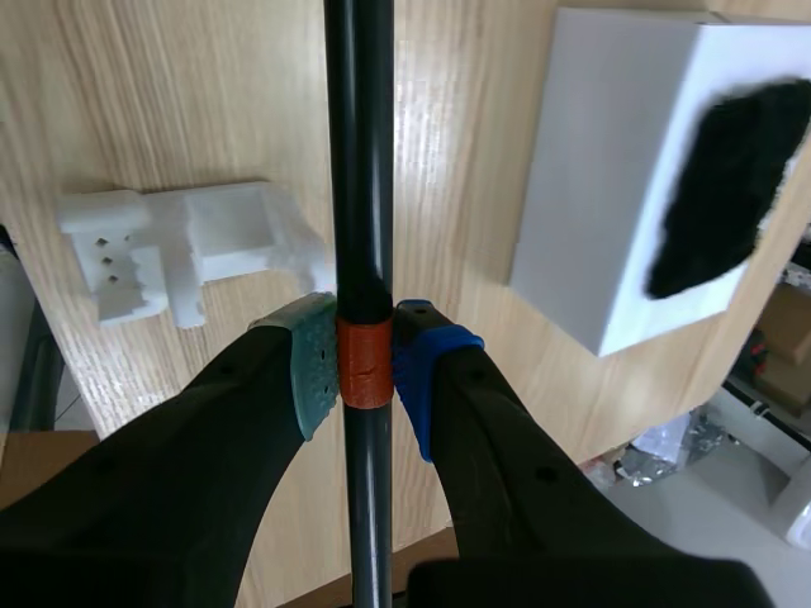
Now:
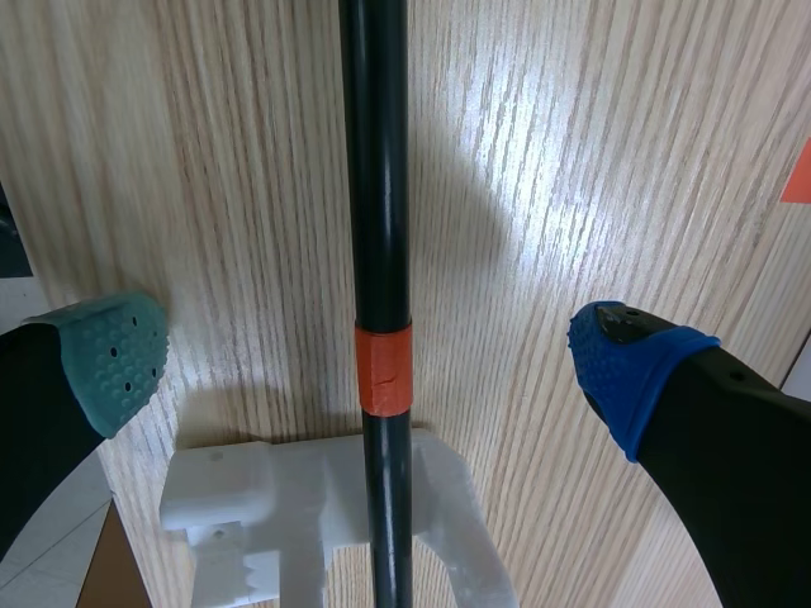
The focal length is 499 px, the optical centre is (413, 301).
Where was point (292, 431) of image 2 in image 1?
[158, 183]
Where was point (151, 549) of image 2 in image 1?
[55, 302]
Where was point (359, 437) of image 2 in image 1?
[214, 188]
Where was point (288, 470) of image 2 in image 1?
[158, 205]
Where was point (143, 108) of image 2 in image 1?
out of view
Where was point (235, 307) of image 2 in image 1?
[93, 62]
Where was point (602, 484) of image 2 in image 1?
[416, 243]
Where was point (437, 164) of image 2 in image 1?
out of view
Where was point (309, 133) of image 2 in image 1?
out of view
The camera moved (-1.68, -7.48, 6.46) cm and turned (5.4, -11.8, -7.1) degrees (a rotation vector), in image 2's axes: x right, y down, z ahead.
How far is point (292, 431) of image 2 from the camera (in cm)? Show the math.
Same point in image 1: (158, 183)
Lens distortion: small
Corrected for the turn = (158, 183) rotated by (-5.4, 11.8, 7.1) degrees = (292, 217)
Disparity in y = 217 - 431 = -214 px
Pixels from centre = 217 - 301 = -84 px
Depth = (focal length * move down - pixels from centre * move ahead) / disparity = (499 * (-7.48) - (-84) * 6.46) / (-214) = (-3732.52 - (-542.64)) / (-214) = -3189.88 / (-214) = 14.9 cm
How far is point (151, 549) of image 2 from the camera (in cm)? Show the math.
Same point in image 1: (55, 302)
Lens distortion: small
Corrected for the turn = (55, 302) rotated by (-5.4, 11.8, 7.1) degrees = (191, 313)
Disparity in y = 313 - 549 = -236 px
Pixels from centre = 313 - 301 = 12 px
Depth = (focal length * move down - pixels from centre * move ahead) / disparity = (499 * (-7.48) - 12 * 6.46) / (-236) = (-3732.52 - 77.52) / (-236) = -3810.04 / (-236) = 16.1 cm
